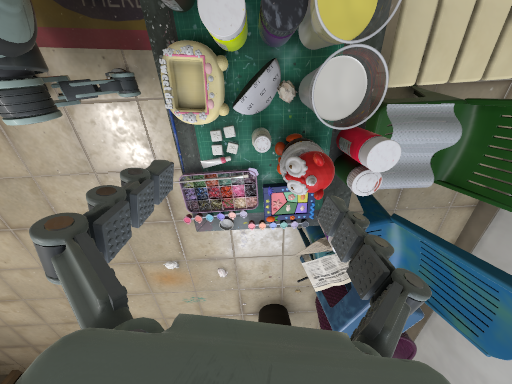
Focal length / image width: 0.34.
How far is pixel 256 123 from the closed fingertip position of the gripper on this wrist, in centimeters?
31.2

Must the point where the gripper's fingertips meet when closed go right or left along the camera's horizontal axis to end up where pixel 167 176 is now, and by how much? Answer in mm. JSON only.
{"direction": "left", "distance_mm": 55}

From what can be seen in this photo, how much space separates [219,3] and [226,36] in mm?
33

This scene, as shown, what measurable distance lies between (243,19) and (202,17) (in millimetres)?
53

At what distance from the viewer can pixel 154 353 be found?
33mm

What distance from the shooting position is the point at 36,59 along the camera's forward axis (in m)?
0.37

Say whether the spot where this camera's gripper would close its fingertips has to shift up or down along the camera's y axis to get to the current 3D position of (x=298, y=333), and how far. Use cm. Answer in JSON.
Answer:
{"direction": "down", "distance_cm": 3.4}

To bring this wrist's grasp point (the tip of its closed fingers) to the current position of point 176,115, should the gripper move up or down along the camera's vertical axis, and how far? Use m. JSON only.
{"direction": "up", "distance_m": 0.150}

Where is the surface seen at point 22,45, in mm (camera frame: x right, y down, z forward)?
(-410, -257, 340)

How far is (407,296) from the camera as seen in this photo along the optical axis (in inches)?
3.13

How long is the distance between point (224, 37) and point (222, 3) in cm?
3.3

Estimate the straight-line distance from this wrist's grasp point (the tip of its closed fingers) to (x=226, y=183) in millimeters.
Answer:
333

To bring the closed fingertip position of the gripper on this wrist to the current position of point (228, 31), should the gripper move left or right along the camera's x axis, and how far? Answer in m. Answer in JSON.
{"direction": "left", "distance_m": 0.033}

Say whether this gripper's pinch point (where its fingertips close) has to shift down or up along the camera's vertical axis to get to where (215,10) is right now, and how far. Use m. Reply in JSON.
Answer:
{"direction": "up", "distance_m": 0.231}

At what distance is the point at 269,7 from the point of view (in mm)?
252

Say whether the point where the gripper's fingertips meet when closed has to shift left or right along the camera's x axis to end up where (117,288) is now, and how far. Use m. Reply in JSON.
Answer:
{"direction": "left", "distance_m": 0.036}

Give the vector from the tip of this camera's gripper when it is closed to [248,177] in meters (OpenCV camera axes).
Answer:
(-0.014, -0.035, 0.317)

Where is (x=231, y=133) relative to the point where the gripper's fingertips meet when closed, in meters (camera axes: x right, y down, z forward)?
(-0.050, -0.128, 0.274)

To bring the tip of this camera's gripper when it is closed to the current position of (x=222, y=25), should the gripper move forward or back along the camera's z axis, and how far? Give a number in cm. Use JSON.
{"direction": "forward", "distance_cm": 10.4}

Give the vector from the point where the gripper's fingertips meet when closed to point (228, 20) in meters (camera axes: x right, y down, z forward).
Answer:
(-0.032, -0.222, 0.102)
